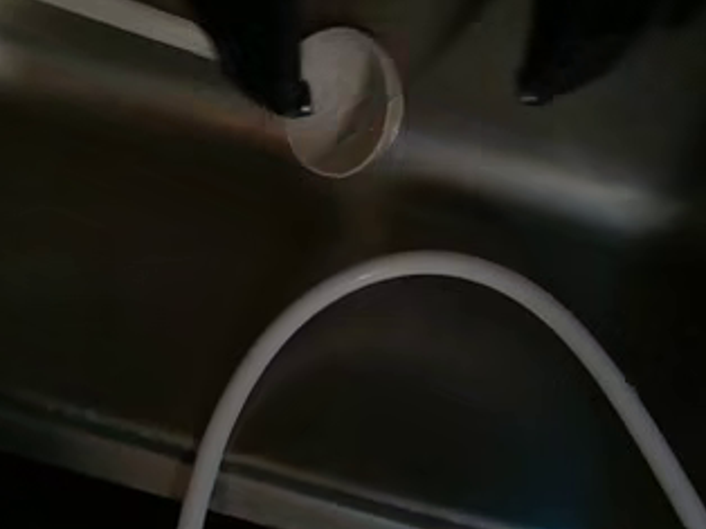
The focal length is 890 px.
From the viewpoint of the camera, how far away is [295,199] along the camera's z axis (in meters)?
0.46

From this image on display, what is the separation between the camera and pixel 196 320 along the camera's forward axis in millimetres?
427

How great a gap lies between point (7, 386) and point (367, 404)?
0.16 m

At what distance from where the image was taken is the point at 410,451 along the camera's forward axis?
403 millimetres

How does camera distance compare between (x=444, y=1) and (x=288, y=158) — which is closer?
(x=444, y=1)

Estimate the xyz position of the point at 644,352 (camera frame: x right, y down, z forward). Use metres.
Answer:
(0.130, 0.039, 0.406)

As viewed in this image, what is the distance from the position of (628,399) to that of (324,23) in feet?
0.74

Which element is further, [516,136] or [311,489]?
[516,136]

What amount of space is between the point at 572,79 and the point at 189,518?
0.32 m

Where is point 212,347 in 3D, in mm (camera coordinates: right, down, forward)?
(-67, 39, 421)

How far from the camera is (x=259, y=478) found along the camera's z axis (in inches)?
15.54

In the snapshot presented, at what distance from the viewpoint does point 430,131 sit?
0.46 meters

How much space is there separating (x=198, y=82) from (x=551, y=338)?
0.22m

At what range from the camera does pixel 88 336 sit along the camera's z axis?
1.373ft

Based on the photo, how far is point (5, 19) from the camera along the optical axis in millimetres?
456

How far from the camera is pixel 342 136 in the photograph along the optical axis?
45.1cm

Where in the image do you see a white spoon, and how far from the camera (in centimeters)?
(349, 102), 44.6 centimeters
